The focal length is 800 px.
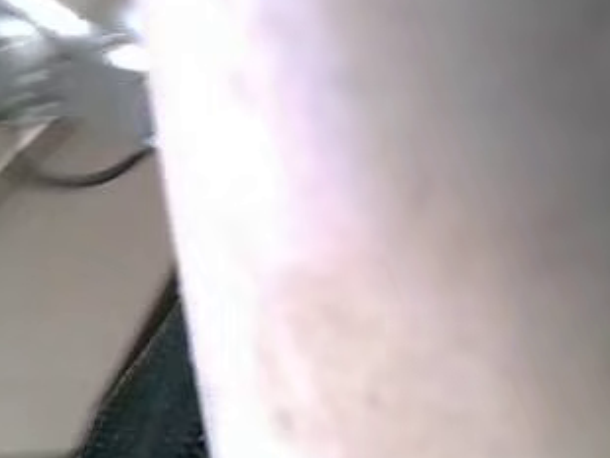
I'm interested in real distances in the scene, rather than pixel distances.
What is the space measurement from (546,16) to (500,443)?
2.9 cm

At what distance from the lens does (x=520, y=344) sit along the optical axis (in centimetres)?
5.0

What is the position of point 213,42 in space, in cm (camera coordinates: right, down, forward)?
(-0.6, -1.2, 5.1)

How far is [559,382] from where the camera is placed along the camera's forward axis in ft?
0.165

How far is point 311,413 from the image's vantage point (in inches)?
2.31

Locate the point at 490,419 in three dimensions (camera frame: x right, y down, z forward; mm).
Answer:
(12, 12, 53)

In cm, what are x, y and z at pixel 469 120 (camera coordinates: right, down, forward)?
(0.9, -0.6, 4.4)

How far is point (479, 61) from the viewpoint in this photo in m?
0.042

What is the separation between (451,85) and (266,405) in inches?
1.15

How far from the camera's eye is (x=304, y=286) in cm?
5.4

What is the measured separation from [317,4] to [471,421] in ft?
0.095

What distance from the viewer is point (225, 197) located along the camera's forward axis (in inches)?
2.21

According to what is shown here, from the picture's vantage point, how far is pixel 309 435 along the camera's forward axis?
60mm

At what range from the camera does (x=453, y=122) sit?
0.145 ft

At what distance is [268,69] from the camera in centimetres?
4.8
